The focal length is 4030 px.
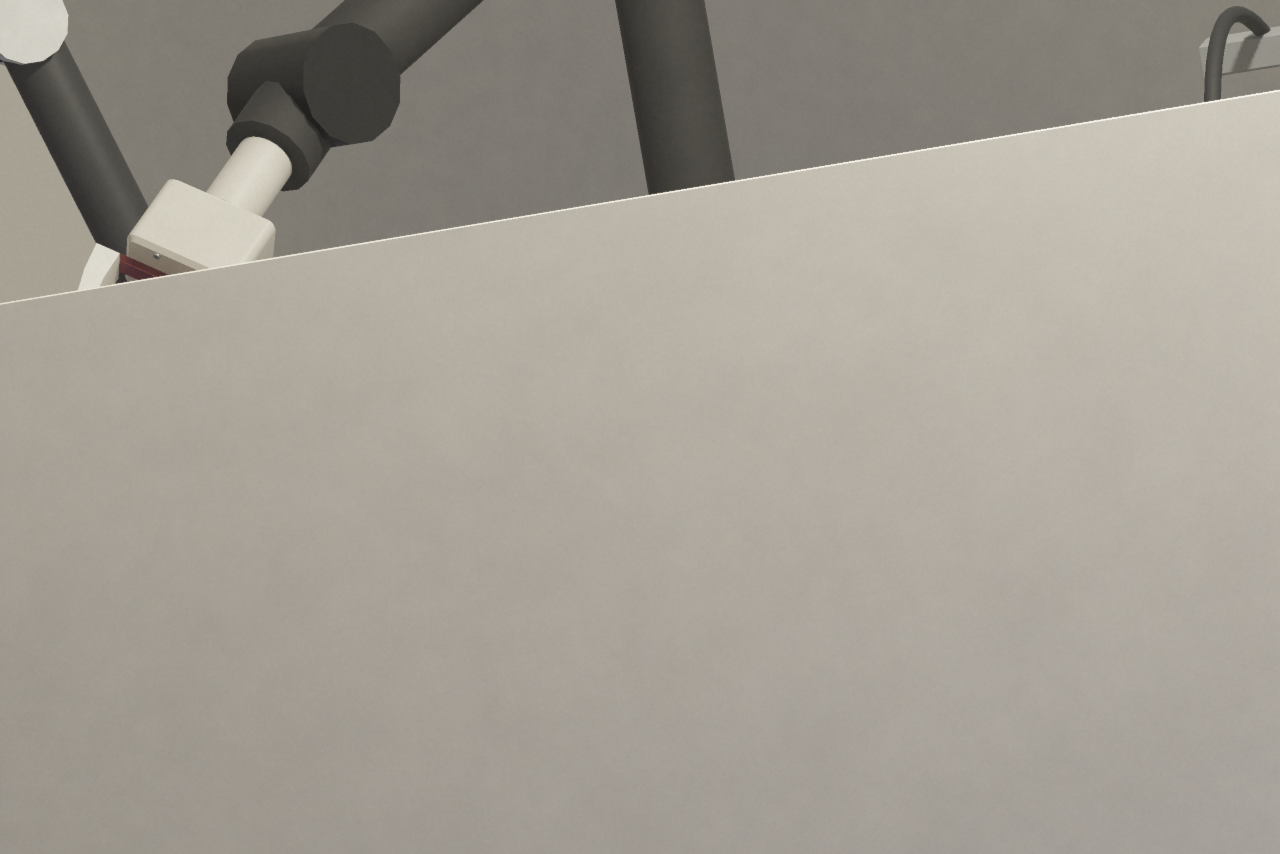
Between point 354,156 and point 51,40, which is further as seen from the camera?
point 354,156

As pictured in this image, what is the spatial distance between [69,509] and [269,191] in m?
0.537

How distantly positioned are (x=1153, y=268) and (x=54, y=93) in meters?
0.965

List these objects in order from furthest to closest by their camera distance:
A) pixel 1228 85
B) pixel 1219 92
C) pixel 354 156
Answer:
pixel 354 156
pixel 1228 85
pixel 1219 92

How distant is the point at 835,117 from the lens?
22.887 feet

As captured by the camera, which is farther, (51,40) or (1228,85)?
(1228,85)

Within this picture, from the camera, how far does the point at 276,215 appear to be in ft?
25.900

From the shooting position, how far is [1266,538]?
88.20 inches

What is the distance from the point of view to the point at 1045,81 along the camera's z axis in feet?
21.930

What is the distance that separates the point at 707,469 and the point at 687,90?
75.5 cm

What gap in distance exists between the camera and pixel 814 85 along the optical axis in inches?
275.30

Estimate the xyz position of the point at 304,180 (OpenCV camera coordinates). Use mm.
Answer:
(-232, -170, 2786)

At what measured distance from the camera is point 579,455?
225.0cm

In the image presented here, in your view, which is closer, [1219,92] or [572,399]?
[572,399]

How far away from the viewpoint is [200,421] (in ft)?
7.400

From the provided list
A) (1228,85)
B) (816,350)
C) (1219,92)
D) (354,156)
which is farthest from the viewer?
(354,156)

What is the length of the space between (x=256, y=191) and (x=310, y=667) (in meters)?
0.565

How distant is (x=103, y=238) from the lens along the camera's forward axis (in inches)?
114.04

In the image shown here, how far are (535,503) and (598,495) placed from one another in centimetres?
3.6

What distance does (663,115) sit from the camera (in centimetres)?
295.6

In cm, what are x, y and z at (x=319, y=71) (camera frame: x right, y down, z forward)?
(-22.0, -24.4, 277.2)

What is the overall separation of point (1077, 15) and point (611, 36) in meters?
1.005

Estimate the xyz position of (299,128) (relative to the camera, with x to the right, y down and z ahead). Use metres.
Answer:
(-0.234, -0.205, 2.766)
